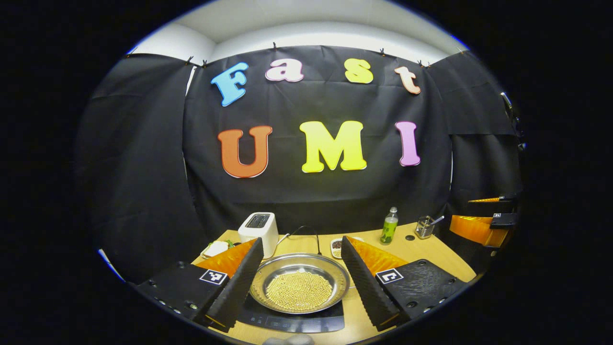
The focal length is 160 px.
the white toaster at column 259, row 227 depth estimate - 55.4 centimeters
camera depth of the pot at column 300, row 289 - 32.7 centimeters
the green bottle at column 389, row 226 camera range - 54.9 centimeters
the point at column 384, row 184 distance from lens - 79.7 centimeters
